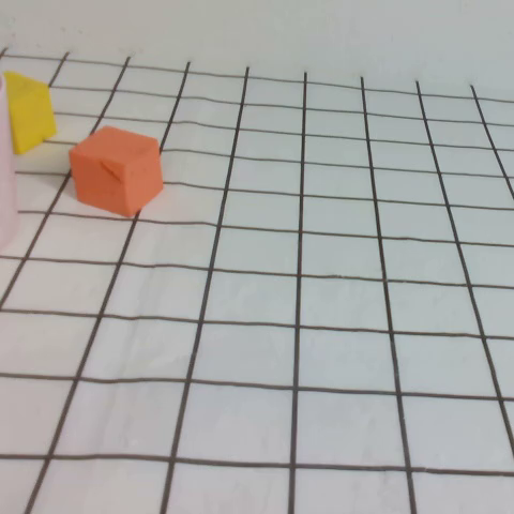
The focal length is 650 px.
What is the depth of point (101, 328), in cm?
29.8
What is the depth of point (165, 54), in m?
0.50
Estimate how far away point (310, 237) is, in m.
0.37
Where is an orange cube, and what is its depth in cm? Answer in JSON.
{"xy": [115, 163], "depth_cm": 34.0}
